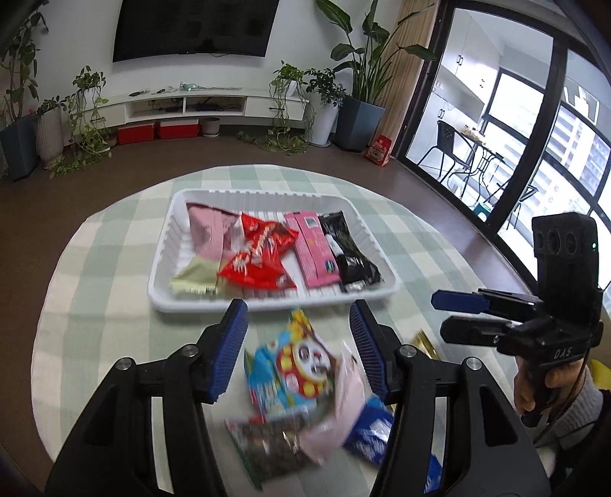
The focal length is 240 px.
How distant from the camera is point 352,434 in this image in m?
0.134

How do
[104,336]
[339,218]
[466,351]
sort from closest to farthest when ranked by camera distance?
[104,336] < [466,351] < [339,218]

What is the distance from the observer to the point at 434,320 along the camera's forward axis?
0.869 ft

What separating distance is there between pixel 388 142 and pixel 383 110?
345mm

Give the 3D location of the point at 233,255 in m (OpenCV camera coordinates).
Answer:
(-0.063, 0.011, 0.223)

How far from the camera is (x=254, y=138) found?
1.782 metres

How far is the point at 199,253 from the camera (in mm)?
211

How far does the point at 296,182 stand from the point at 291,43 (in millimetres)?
1941

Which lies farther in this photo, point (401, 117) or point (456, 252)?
point (401, 117)

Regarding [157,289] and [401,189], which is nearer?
[157,289]

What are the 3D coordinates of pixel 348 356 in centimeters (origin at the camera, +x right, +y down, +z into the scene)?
(4.4, 9.8, 18.8)

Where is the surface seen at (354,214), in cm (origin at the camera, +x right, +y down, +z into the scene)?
(8.7, -4.7, 35.8)

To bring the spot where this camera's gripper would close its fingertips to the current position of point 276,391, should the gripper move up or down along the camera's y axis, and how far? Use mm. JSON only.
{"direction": "down", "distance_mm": 68}

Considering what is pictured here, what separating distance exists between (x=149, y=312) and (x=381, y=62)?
2410mm

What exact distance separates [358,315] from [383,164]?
7.348ft

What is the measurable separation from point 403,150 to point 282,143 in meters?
1.418

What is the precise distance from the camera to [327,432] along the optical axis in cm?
12.0

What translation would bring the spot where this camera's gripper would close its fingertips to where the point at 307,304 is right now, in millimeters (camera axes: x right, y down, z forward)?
(8, 20, 83)

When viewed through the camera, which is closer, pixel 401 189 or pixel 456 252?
pixel 456 252

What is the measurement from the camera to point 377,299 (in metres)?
0.275

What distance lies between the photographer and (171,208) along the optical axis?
26.0cm

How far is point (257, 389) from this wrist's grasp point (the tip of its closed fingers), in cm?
7.5

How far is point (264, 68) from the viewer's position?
1611mm

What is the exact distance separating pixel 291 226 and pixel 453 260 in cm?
31.9

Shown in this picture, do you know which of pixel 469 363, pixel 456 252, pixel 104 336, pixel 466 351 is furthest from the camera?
pixel 456 252

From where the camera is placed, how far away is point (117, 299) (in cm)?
18.8

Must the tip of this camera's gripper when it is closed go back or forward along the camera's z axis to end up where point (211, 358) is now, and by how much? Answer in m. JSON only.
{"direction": "back", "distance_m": 0.057}
